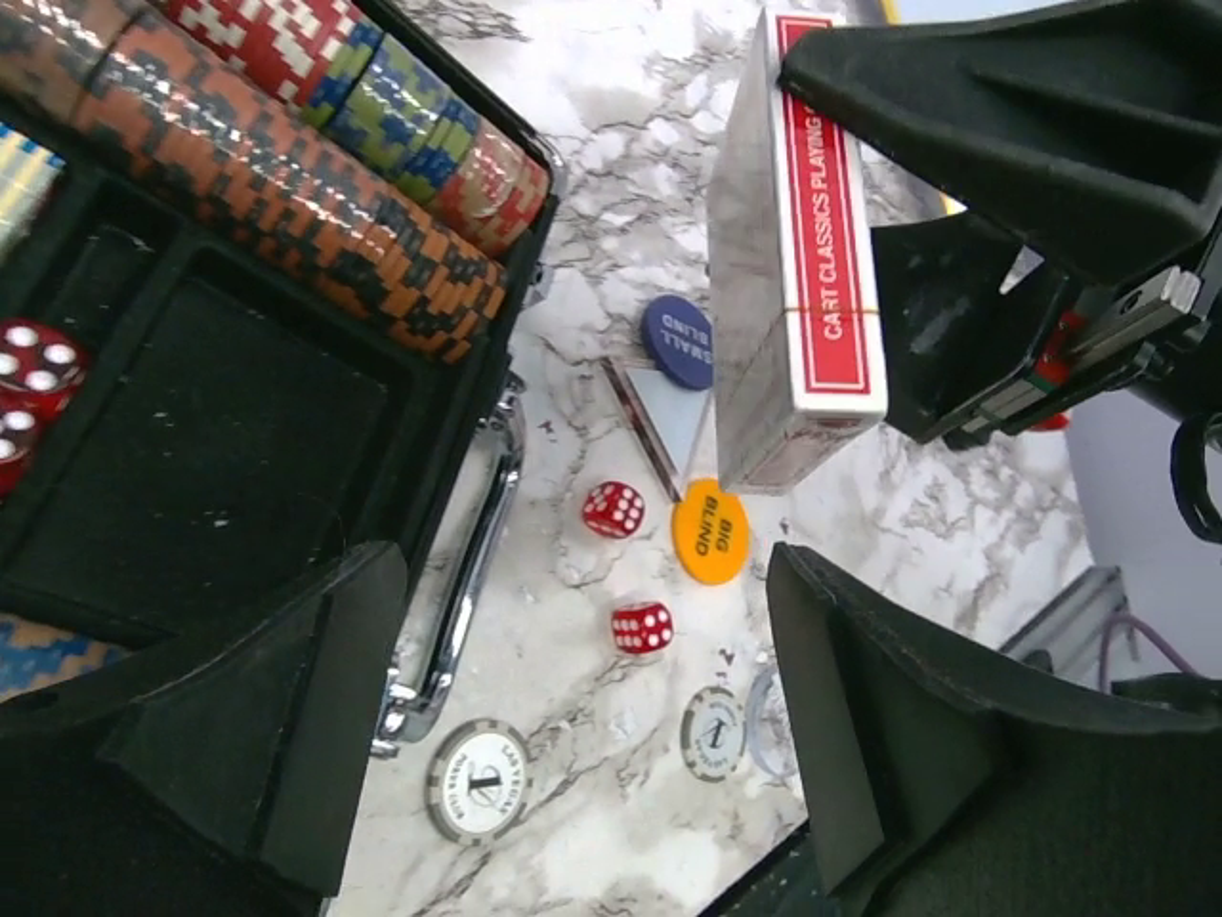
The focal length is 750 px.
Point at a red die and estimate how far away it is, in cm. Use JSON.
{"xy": [613, 511], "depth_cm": 29.0}
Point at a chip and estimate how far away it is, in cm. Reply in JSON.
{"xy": [482, 763], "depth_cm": 25.2}
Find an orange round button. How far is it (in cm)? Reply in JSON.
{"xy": [711, 530], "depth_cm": 34.3}
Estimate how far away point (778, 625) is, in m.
0.140
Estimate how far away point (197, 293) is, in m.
0.208
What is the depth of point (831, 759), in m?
0.107
